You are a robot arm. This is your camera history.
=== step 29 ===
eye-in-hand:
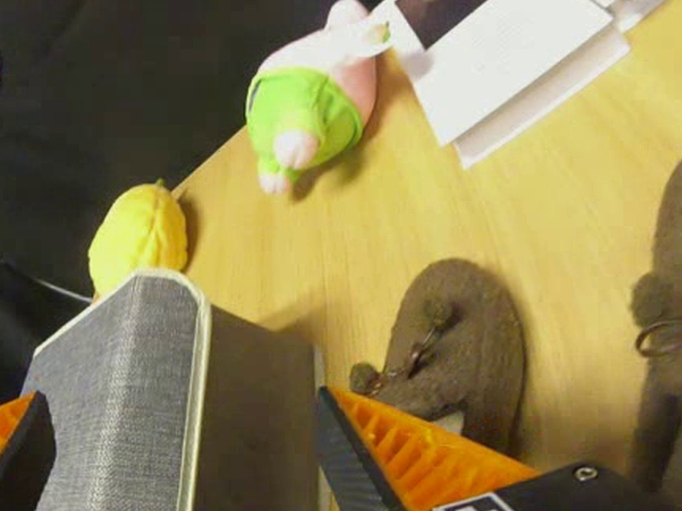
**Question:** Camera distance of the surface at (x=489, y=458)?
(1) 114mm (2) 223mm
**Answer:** 1

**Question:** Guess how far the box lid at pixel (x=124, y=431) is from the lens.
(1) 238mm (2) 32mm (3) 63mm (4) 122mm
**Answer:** 1

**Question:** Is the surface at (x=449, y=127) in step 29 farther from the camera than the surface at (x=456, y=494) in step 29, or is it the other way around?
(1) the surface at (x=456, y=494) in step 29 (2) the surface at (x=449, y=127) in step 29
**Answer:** 2

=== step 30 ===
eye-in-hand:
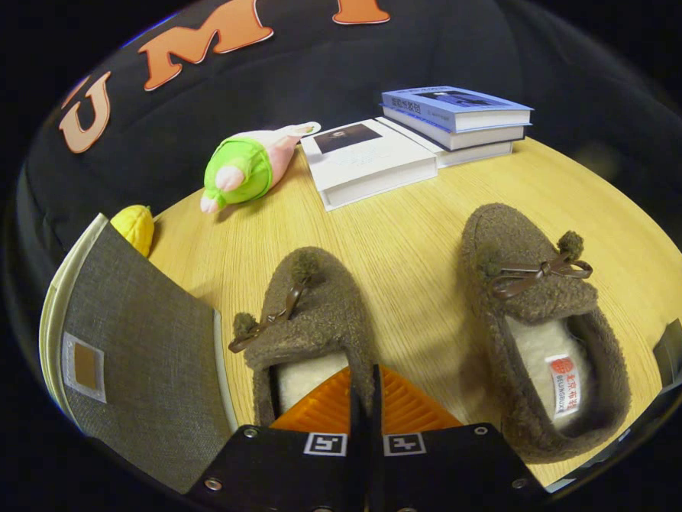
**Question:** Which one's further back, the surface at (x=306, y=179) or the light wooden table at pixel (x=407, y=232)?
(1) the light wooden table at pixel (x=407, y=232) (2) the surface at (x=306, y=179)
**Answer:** 2

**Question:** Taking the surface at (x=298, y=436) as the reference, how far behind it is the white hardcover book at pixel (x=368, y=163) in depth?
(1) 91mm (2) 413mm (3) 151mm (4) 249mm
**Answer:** 4

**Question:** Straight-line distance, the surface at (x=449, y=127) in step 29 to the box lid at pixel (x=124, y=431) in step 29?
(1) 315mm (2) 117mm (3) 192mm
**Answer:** 1

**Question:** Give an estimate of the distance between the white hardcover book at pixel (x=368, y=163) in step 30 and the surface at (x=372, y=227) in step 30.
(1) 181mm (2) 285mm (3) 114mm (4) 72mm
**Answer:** 3

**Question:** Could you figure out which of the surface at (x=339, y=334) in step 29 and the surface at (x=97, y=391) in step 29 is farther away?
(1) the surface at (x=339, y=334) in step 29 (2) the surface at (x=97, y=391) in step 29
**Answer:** 1

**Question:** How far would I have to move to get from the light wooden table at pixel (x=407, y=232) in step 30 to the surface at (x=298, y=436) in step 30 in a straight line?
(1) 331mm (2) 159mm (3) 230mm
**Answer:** 3

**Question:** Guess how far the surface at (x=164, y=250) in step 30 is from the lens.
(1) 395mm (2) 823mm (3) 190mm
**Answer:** 1

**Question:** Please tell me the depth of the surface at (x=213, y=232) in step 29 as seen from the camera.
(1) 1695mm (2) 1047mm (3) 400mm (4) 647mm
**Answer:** 4

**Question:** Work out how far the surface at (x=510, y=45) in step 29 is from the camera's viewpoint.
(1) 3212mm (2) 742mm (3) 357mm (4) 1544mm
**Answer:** 3

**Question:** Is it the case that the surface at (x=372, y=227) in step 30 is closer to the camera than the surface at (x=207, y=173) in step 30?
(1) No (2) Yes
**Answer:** 2

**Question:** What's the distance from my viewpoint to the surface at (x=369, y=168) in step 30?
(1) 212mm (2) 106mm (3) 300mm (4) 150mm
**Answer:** 3

